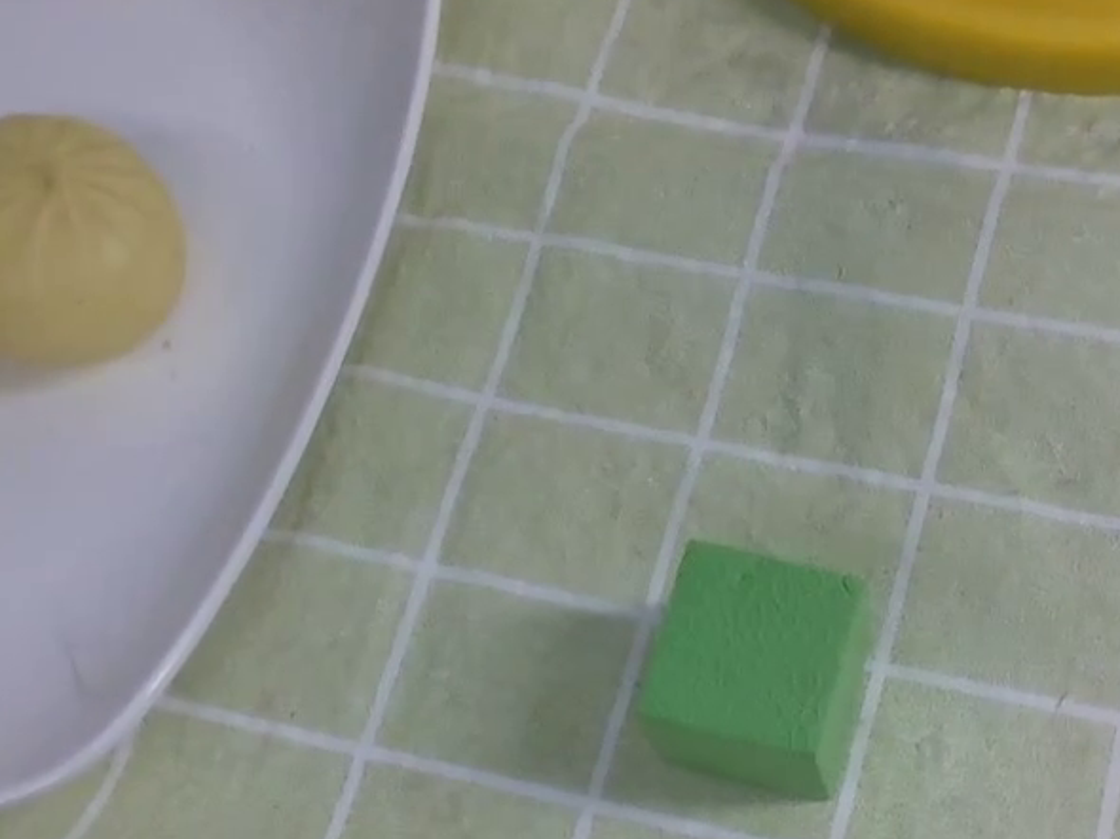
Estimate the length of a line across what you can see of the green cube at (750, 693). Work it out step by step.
Real size ≈ 4.3 cm
Edges: (730, 779), (784, 560)
Apparent size = √((784 - 730)² + (779 - 560)²) = 226 px
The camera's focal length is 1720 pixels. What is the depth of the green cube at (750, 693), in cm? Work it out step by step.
Distance = focal length · real size / apparent size = 1720 · 4.3 / 226 = 32.7 cm
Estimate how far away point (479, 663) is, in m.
0.352
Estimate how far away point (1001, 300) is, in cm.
36.7
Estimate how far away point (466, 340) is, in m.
0.381
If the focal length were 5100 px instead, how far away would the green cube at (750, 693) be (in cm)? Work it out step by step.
Distance = focal length · real size / apparent size = 5100 · 4.3 / 226 = 97.0 cm
